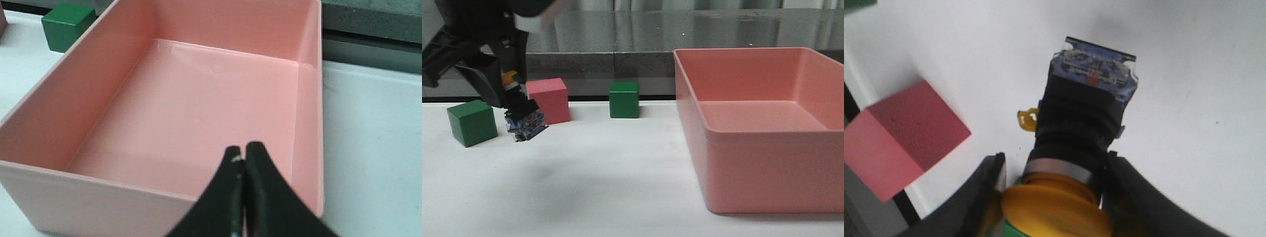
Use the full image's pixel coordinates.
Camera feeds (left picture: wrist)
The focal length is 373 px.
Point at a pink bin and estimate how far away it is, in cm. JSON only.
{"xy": [176, 116], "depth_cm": 43.2}
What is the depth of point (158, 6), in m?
0.522
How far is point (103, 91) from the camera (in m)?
0.423
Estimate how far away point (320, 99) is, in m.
0.343
